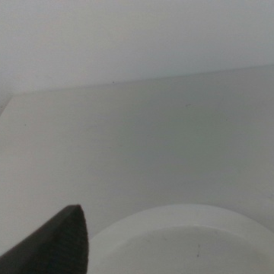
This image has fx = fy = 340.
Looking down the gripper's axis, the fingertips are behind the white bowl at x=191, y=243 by 152 mm.
